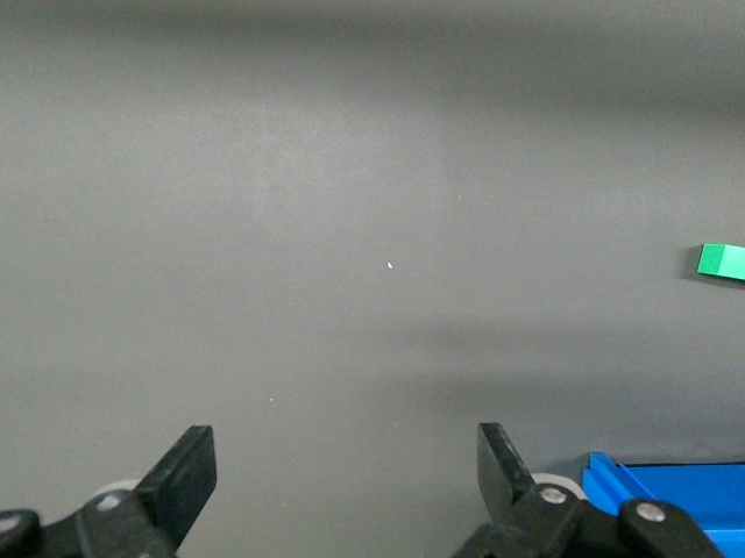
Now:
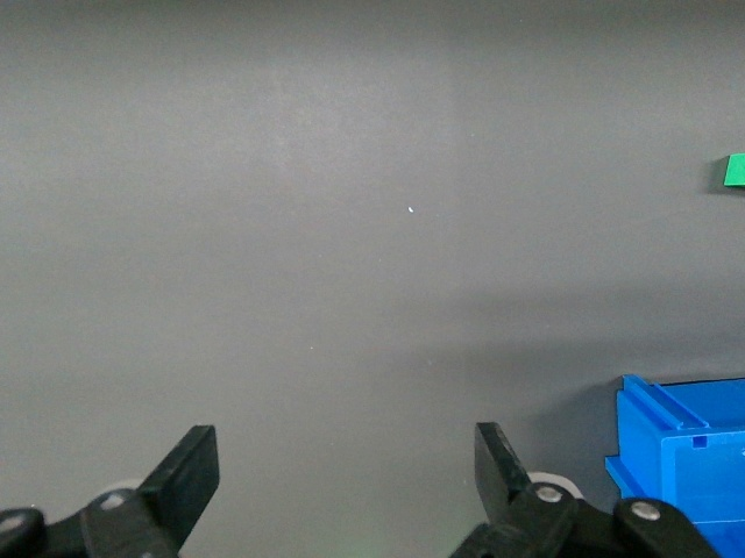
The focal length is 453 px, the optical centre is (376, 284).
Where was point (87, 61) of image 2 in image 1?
[62, 74]
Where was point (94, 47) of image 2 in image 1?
[72, 61]
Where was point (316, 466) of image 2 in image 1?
[262, 527]
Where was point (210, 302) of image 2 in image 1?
[166, 341]
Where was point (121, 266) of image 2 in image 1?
[71, 294]
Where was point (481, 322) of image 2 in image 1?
[451, 387]
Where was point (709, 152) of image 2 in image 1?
[685, 239]
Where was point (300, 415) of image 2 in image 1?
[252, 470]
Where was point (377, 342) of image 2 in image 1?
[342, 399]
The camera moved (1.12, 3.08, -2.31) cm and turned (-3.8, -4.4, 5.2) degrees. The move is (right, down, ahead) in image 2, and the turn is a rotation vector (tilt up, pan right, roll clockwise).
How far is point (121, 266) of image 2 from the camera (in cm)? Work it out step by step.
Match in image 1: (71, 294)
Lens distortion: small
Corrected for the turn = (71, 294) rotated by (3.8, 4.4, -5.2) degrees = (120, 289)
Disparity in y = 289 - 266 = 23 px
Pixels from centre = 289 - 284 = 5 px
Depth = (focal length · move down - pixels from centre · move ahead) / disparity = (453 · 3.08 - 5 · (-2.31)) / 23 = (1395.24 - (-11.55)) / 23 = 1406.79 / 23 = 61.2 cm
